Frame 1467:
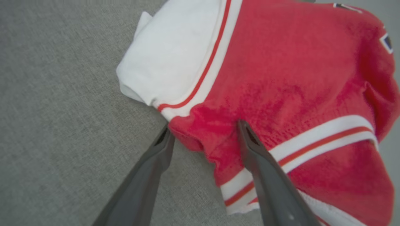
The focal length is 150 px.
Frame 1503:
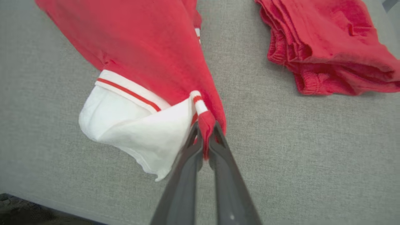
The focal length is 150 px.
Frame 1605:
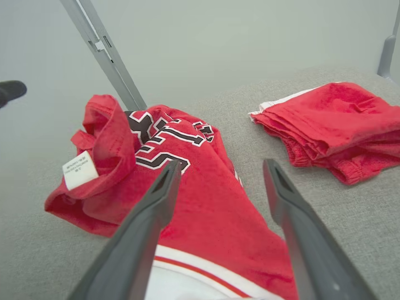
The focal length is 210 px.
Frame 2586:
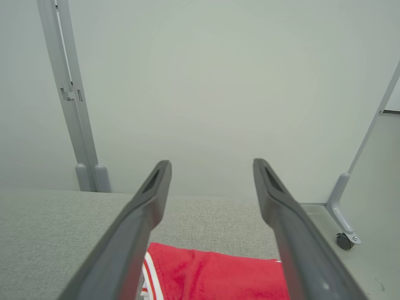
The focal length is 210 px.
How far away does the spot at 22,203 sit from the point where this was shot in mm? 395 millimetres
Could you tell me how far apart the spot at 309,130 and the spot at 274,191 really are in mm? 721 millimetres
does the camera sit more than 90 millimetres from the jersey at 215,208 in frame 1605 yep
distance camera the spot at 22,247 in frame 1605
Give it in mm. 271 millimetres
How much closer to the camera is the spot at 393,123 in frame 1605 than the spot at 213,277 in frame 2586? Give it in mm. 58 millimetres
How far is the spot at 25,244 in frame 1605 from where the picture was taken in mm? 273 millimetres
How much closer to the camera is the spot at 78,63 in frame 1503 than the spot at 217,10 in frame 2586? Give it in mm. 339 millimetres
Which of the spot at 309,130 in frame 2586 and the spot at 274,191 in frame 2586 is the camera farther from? the spot at 309,130 in frame 2586
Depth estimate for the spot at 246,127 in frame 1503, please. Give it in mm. 171 millimetres
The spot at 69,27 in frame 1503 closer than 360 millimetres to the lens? yep
